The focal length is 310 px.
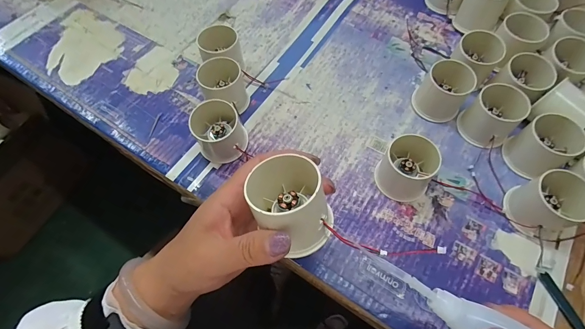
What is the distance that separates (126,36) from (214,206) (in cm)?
37.0

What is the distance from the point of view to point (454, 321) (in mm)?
185

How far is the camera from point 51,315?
0.803 feet

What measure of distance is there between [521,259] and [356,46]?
12.43 inches

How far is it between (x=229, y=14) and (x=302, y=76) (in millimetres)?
162

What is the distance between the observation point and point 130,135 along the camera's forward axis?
0.379 meters

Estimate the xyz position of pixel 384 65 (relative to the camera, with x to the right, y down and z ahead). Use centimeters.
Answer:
(12.3, -13.3, 41.9)

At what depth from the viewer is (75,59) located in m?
0.439

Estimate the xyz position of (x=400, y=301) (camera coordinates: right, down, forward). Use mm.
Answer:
(101, 127, 290)

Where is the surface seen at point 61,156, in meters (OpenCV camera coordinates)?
(-0.759, -0.026, 1.027)

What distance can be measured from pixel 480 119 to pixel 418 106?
0.071 meters

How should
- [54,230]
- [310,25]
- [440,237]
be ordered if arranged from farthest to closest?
[54,230] > [310,25] > [440,237]

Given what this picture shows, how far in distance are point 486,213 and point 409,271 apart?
0.106m

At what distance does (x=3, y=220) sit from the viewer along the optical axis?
0.948 m

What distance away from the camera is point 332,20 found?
454mm

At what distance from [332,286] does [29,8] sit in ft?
1.986

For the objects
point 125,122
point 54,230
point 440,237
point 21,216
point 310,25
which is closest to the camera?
point 440,237

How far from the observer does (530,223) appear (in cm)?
30.6

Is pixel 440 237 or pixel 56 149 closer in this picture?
pixel 440 237

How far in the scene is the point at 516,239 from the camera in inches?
12.31

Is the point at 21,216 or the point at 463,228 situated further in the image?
the point at 21,216

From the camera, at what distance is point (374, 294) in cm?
29.2

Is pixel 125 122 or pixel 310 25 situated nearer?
pixel 125 122
